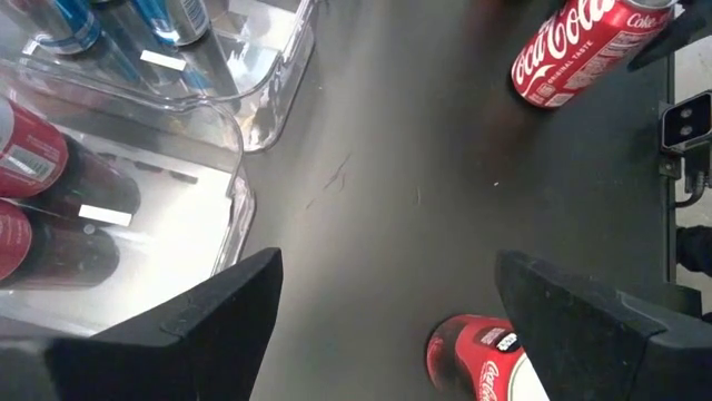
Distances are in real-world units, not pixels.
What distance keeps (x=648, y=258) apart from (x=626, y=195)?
58 mm

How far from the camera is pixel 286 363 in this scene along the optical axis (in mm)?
265

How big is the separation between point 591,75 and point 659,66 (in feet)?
0.483

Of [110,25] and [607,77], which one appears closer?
[110,25]

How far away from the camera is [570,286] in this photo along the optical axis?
77 millimetres

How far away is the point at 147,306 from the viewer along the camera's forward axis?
0.266 m

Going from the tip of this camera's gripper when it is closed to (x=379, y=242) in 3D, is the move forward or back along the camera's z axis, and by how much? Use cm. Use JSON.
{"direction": "forward", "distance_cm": 18.4}

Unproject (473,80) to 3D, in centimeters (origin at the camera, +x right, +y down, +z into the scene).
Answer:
(10.8, -11.8, 34.0)

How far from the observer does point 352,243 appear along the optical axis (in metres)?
0.292

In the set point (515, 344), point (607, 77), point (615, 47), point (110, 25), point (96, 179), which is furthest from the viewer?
point (607, 77)

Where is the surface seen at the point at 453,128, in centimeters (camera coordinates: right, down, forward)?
(8.5, -6.9, 32.6)

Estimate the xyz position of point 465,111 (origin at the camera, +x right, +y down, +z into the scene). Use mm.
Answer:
(98, -86, 331)

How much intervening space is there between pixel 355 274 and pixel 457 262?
0.085m

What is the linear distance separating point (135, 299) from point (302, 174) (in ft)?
0.516

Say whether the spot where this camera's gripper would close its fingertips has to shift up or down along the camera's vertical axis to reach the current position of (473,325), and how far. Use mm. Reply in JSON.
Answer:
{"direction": "down", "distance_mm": 56}

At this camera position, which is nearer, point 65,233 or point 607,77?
point 65,233

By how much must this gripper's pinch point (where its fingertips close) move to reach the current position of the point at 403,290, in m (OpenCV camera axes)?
(0.025, 0.048, 0.177)

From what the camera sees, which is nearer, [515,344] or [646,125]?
[515,344]

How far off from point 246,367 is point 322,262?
20.4 centimetres

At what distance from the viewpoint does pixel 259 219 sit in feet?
0.950

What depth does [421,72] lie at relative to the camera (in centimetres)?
33.7

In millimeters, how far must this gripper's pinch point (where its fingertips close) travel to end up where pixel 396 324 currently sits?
186

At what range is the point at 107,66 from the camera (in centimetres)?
31.0

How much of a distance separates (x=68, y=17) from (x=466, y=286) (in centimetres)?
37.9

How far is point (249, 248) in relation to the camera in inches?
11.16

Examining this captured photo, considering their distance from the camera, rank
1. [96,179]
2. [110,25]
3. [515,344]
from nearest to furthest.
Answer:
[515,344]
[96,179]
[110,25]

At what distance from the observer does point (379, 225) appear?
0.297 meters
